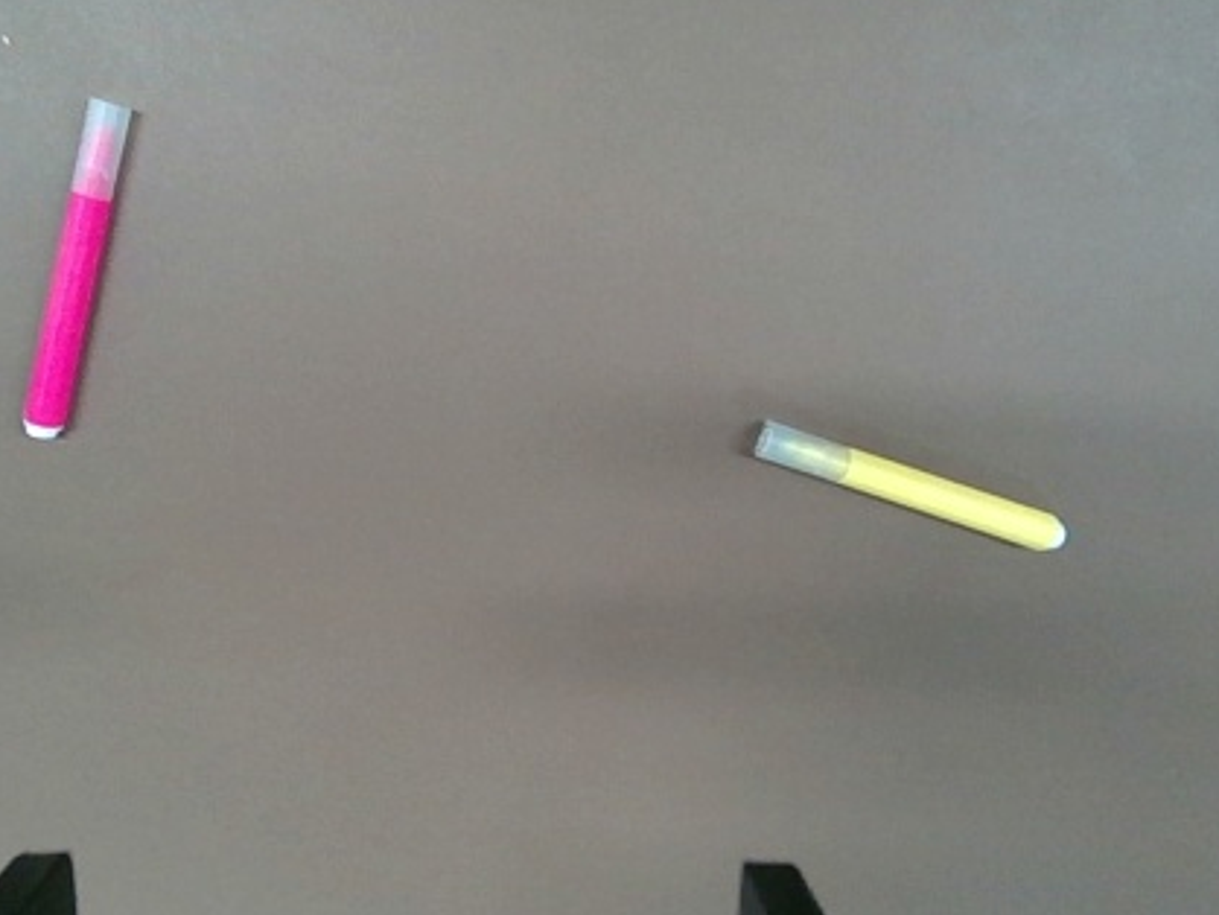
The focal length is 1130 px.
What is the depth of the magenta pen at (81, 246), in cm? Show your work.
Real span ≈ 13.3 cm
Opposite edges: (41, 439), (111, 102)
Span in pixels = sqrt((111 - 41)^2 + (439 - 102)^2) = 344 px
Distance from the camera = focal length * real span / span in pixels = 1130 * 13.3 / 344 = 43.7 cm
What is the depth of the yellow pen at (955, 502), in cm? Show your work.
Real span ≈ 13.5 cm
Opposite edges: (758, 437), (1062, 538)
Span in pixels = sqrt((1062 - 758)^2 + (538 - 437)^2) = 320 px
Distance from the camera = focal length * real span / span in pixels = 1130 * 13.5 / 320 = 47.7 cm
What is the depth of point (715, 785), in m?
0.500
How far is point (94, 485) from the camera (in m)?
0.463
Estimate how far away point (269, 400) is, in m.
0.455
